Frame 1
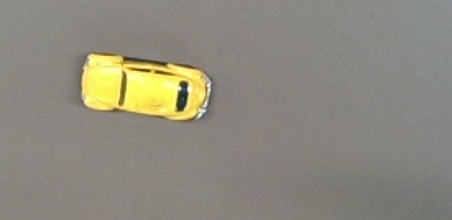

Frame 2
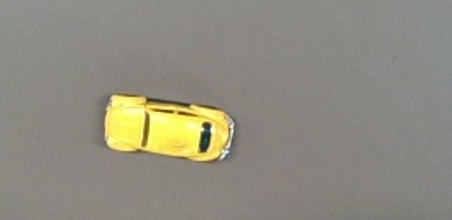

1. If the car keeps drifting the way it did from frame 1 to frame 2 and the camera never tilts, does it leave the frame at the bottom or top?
Bottom.
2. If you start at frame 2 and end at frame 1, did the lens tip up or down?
Down.
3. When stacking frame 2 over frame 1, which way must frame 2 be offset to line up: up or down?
Up.
